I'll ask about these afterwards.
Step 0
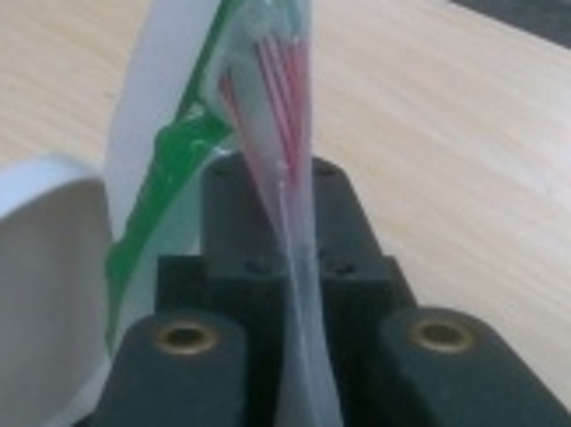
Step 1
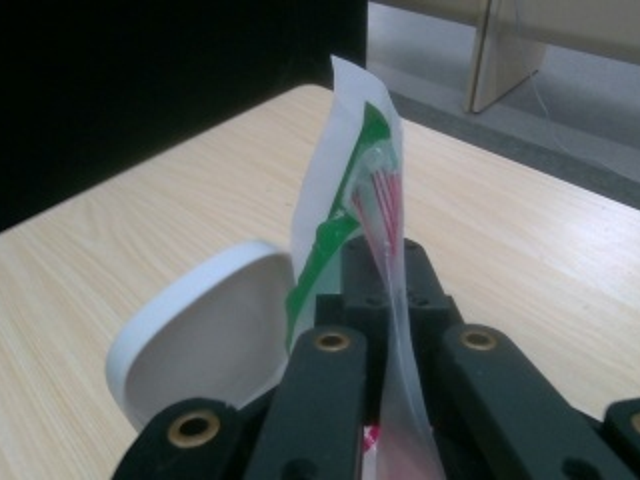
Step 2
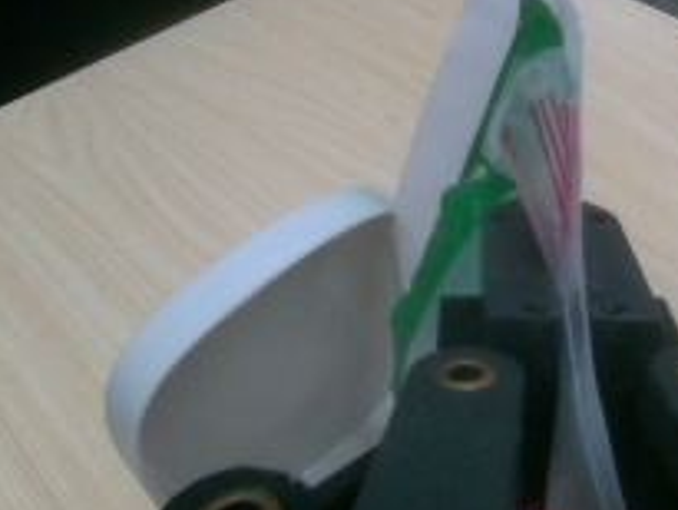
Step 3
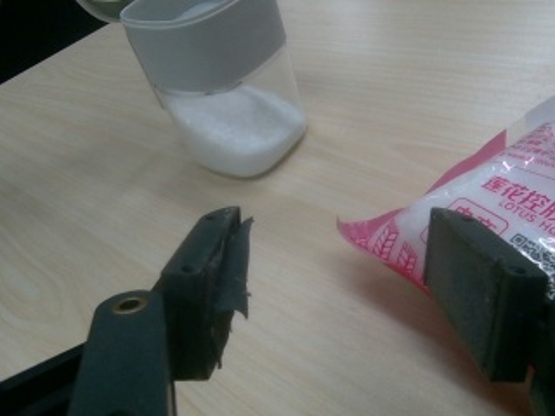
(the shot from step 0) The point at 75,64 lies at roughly 0.44 m from the camera.
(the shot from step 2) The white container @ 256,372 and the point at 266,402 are 0.01 m apart.
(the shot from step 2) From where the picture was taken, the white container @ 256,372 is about 0.15 m away.
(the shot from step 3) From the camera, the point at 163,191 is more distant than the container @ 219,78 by 0.07 m.
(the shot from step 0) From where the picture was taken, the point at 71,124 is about 0.41 m away.
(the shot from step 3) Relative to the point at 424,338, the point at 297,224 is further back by 0.06 m.
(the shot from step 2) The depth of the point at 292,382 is 0.16 m.
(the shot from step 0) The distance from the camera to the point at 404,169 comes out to 0.40 m.
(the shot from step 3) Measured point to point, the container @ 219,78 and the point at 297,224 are 0.09 m apart.
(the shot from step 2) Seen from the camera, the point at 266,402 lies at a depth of 0.15 m.
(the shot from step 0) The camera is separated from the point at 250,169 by 0.11 m.
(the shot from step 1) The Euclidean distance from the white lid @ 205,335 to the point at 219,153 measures 0.41 m.
